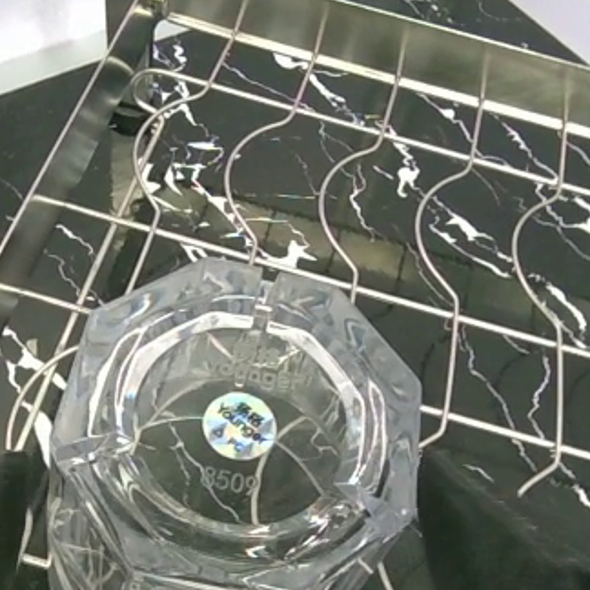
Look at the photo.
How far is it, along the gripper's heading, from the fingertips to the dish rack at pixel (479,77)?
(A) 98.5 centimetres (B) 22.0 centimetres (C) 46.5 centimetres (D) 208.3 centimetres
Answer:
(B) 22.0 centimetres
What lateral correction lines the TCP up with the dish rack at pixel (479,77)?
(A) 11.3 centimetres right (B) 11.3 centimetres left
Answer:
(A) 11.3 centimetres right
